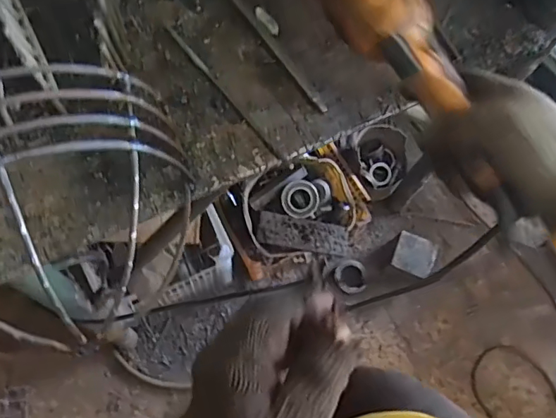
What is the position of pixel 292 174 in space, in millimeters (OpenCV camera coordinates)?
(34, -82, 1167)

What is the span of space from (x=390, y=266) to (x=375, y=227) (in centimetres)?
14.6

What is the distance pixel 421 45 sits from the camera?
375 mm

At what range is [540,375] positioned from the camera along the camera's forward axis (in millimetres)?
1279

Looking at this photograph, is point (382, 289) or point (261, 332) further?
point (382, 289)

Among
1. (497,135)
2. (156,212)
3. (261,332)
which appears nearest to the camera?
(261,332)

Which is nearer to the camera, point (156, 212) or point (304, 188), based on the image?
point (156, 212)

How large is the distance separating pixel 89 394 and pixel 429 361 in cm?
84.2

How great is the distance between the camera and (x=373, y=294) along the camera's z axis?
1.260 meters

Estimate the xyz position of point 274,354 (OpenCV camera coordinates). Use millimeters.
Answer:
(-2, 81, 276)

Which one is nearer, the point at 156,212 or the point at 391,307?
the point at 156,212

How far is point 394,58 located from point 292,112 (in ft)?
0.405

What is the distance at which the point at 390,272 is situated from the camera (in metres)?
1.263

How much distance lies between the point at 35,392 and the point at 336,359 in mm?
1143

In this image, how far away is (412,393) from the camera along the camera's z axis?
0.669 m

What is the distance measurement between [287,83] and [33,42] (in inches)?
9.08

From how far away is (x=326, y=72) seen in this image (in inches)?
19.26

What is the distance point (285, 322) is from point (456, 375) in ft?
3.701

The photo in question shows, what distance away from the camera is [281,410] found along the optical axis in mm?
258

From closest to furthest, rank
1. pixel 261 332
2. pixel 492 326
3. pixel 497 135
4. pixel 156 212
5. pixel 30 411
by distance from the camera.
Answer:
pixel 261 332, pixel 497 135, pixel 156 212, pixel 30 411, pixel 492 326

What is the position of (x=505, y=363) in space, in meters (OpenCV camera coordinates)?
(0.587, 0.400, 1.320)

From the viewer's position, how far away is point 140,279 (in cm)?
109.2

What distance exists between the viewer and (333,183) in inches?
46.98
